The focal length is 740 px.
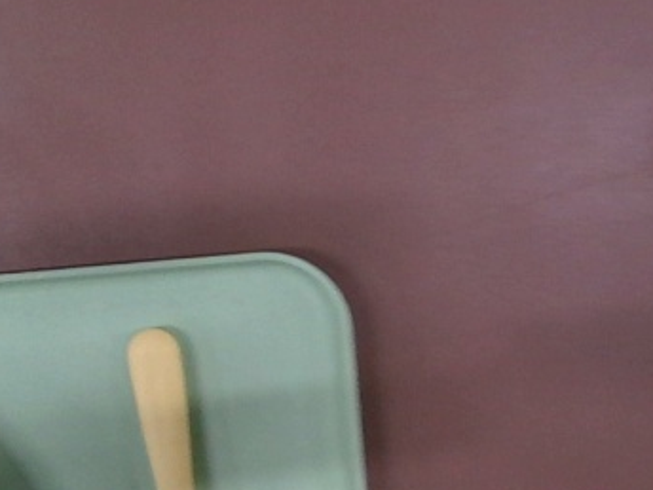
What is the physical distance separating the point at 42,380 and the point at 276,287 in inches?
4.27

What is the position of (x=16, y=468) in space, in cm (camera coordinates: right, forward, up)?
(-13.4, 32.9, -9.7)

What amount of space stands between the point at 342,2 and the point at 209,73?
0.208 feet

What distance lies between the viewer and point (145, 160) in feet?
1.051

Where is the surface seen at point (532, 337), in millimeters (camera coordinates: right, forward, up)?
(89, 311, -40)

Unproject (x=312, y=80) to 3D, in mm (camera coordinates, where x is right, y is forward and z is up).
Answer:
(-6, 313, 70)

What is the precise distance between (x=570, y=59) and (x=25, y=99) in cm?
23.2

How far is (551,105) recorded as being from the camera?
0.306m

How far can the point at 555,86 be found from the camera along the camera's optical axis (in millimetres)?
305

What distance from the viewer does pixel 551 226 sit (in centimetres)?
30.8

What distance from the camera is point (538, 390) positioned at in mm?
312

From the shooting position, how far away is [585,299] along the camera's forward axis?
0.309 m

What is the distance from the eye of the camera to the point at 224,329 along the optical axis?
1.048 ft

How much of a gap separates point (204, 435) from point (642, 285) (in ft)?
0.657

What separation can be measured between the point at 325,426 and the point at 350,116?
5.24 inches

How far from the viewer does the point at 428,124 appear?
0.310m

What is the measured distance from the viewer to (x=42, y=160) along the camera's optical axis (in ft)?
1.063

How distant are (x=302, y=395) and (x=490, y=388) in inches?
3.20
